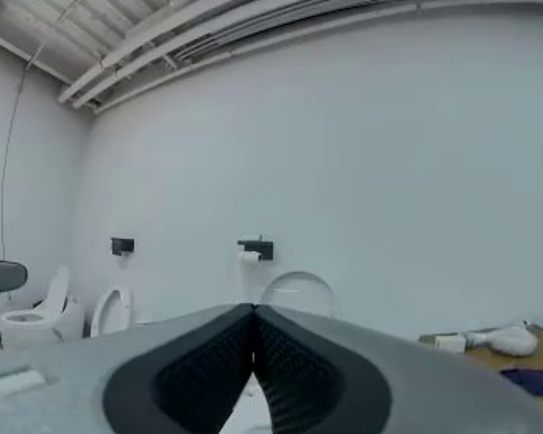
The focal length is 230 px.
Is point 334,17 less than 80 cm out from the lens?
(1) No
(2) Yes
(1) No
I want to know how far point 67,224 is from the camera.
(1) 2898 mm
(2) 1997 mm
(2) 1997 mm
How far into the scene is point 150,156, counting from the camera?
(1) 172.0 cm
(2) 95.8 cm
(1) 172.0 cm
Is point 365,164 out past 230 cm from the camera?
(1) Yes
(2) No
(2) No
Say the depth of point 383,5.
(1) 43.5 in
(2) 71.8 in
(1) 43.5 in
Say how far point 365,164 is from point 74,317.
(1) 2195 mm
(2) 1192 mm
(1) 2195 mm
